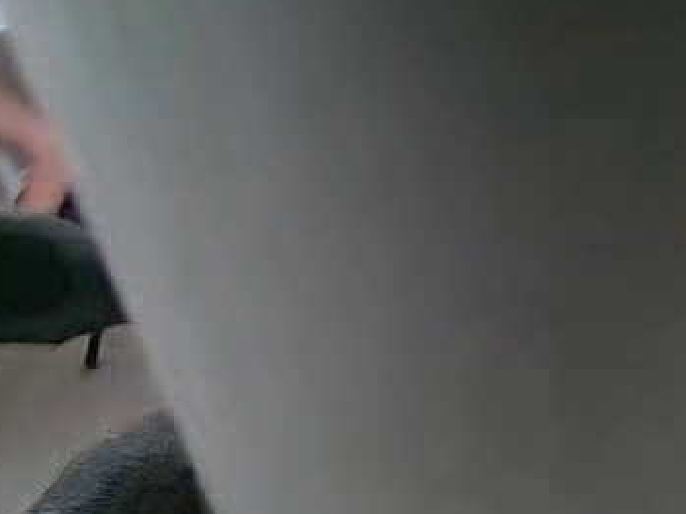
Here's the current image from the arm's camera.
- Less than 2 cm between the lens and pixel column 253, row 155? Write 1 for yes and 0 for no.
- 0
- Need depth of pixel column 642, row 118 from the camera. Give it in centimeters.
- Around 4 cm.
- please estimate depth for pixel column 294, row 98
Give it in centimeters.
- Around 4 cm.
